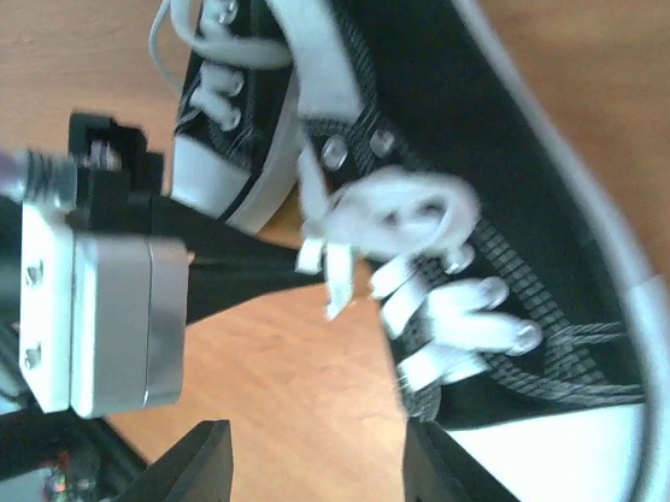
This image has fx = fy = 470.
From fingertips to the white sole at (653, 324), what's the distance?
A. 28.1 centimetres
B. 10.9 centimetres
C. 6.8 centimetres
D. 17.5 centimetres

B

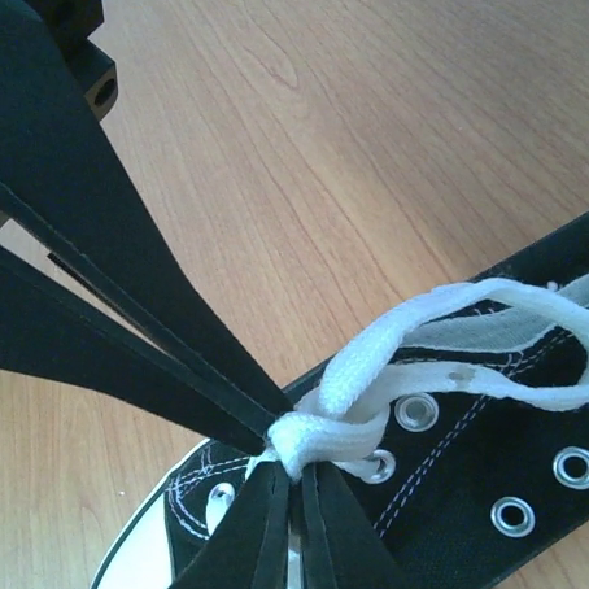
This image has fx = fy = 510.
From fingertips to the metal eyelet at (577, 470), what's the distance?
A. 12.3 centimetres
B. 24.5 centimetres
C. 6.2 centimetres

C

